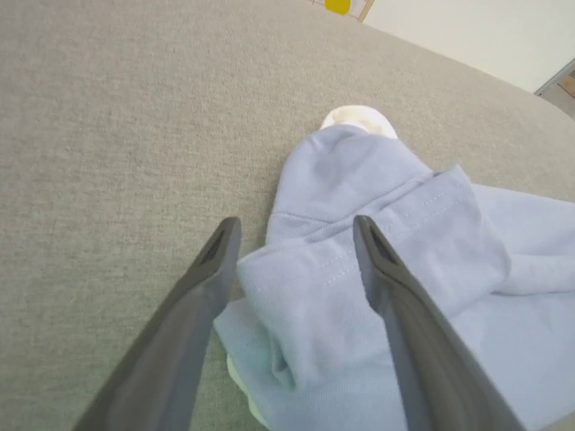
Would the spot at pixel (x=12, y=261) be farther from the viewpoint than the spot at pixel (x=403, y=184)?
no
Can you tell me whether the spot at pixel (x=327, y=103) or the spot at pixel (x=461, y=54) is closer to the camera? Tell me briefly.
That would be the spot at pixel (x=327, y=103).
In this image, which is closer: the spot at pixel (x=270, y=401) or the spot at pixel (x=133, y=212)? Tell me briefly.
The spot at pixel (x=270, y=401), it seems.
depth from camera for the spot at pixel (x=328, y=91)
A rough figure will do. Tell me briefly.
Approximately 24 cm.
